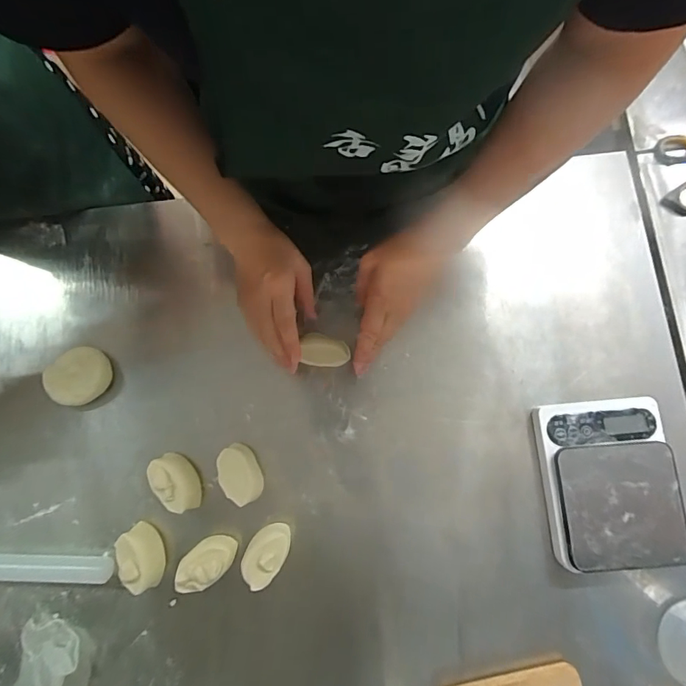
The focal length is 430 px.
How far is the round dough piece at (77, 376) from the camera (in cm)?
51.4
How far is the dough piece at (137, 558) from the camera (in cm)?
46.7
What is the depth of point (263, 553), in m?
0.45
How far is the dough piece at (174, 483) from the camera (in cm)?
48.1
